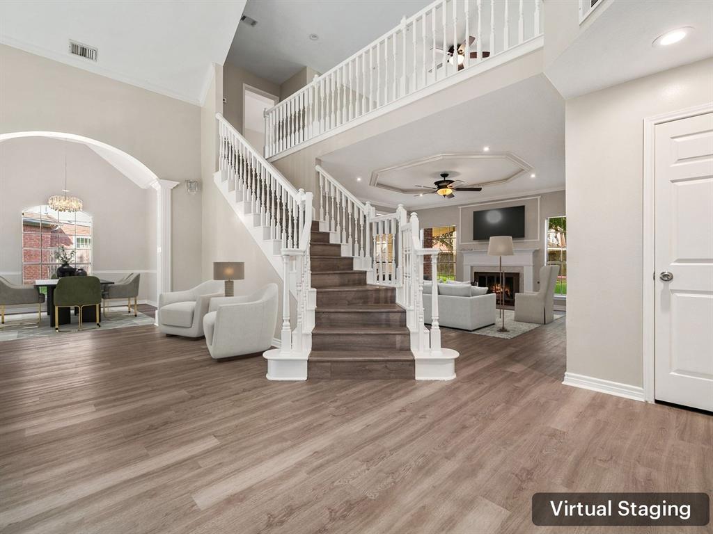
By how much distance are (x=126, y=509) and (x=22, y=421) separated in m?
1.49

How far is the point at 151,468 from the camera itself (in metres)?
1.72

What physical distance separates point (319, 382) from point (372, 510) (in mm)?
1588

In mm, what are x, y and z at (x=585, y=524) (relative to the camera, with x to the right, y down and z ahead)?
(946, 1064, 1375)

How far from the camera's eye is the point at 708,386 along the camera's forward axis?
2330 millimetres

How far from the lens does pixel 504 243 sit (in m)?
5.76

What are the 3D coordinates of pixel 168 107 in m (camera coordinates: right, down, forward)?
(-3.27, -2.78, 5.81)

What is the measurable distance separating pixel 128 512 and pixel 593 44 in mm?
3668

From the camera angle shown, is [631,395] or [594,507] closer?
[594,507]

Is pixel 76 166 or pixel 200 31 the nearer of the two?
pixel 200 31

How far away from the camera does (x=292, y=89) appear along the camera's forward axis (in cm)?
730

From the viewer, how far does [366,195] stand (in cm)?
834

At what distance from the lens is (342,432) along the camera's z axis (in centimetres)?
210

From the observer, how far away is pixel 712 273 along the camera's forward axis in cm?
231

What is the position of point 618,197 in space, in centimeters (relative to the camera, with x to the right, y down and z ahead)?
(212, -56, 270)

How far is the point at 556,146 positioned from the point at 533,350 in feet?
9.61

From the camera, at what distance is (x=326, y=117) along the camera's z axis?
201 inches

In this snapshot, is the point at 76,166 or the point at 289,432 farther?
the point at 76,166

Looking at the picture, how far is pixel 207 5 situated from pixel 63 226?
6.28m

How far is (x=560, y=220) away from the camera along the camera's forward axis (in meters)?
7.70

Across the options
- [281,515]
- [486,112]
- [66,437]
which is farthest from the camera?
[486,112]

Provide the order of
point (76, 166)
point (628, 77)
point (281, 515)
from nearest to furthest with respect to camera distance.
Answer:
point (281, 515) → point (628, 77) → point (76, 166)

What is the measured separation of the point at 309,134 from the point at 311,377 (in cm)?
392
